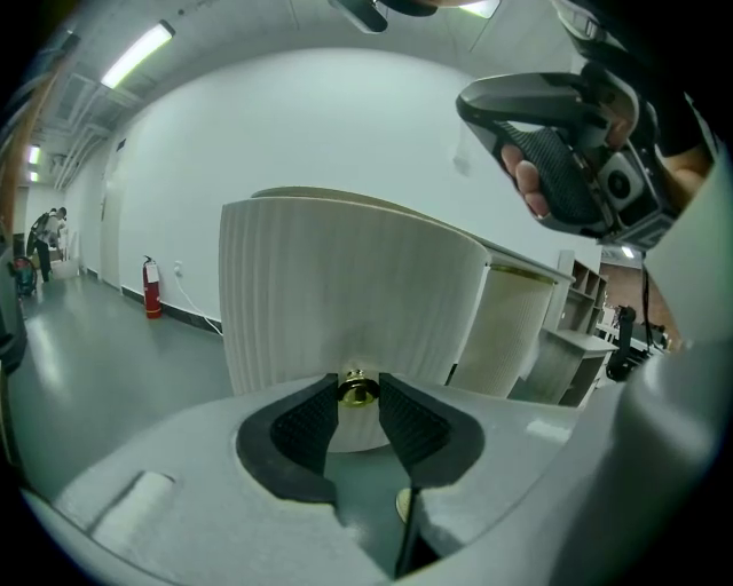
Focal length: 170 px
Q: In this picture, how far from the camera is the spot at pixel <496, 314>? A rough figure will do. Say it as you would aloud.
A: Twenty-two inches
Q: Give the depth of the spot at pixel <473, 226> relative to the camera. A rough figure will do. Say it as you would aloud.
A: Thirty-three inches
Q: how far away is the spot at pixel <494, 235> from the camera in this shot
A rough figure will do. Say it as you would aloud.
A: Thirty-three inches
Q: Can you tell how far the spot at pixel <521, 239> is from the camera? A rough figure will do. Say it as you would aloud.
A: Thirty-three inches
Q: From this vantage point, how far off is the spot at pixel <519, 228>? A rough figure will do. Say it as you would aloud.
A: Thirty-three inches
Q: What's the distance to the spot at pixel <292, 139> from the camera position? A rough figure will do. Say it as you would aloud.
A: Twenty-nine inches
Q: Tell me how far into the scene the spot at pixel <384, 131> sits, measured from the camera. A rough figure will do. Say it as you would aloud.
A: Twenty-eight inches
